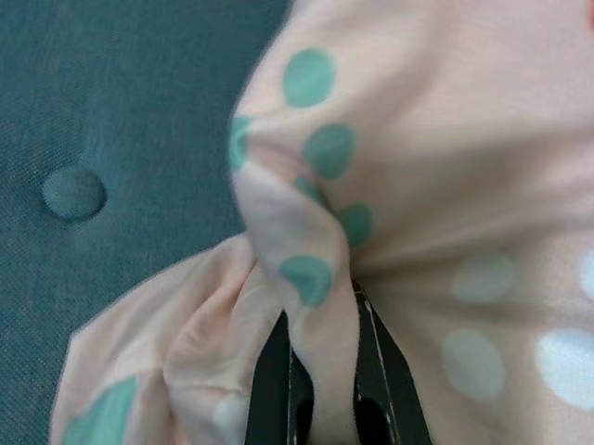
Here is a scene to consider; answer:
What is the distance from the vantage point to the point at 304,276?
7.2 cm

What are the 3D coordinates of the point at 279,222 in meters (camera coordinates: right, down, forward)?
(-0.004, 0.000, 0.071)

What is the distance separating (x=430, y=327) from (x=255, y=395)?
47mm

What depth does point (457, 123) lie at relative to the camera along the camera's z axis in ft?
0.259

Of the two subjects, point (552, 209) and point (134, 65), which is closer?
point (552, 209)

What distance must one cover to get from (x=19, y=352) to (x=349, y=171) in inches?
5.51

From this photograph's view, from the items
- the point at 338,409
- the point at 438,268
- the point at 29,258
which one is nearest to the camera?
the point at 338,409

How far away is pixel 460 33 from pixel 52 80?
18.5 cm

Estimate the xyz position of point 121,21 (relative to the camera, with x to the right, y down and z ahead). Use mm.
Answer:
(-92, -102, 194)

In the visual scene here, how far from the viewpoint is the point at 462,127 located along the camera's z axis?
0.079 metres

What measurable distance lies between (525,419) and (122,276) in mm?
151

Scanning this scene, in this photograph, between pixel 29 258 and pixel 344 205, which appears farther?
pixel 29 258

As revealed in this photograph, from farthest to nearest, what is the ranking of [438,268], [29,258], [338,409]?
[29,258], [438,268], [338,409]

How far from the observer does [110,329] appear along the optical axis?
119 mm

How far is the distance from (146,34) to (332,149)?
0.170 meters

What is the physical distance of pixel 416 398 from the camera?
6.6 centimetres

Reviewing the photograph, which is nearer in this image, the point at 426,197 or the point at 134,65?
the point at 426,197

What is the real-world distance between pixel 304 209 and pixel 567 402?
2.84 inches

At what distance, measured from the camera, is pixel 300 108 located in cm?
7.3

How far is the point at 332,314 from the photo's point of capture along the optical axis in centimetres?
7.2

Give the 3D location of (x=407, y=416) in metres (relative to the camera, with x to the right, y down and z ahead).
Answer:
(0.018, 0.033, 0.064)

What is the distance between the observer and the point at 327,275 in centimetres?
7.1

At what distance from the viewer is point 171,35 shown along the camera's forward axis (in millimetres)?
199
